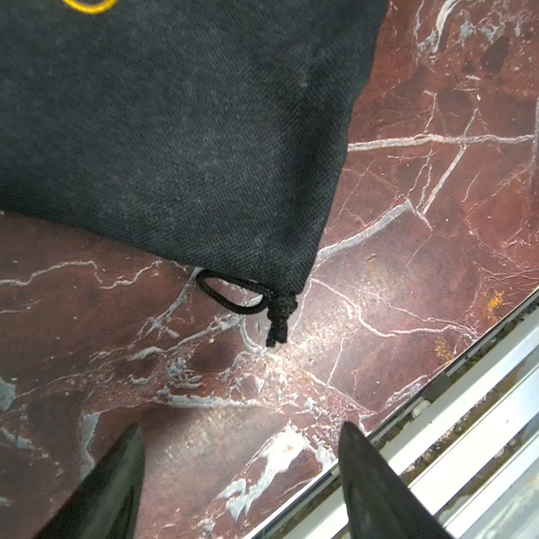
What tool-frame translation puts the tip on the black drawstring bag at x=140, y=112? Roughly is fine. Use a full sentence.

The arm brings its fingertips to the black drawstring bag by translating the gripper 36 millimeters left, 81 millimeters up and 59 millimeters forward.

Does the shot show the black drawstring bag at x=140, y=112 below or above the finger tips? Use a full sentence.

In the shot, the black drawstring bag at x=140, y=112 is above the finger tips.

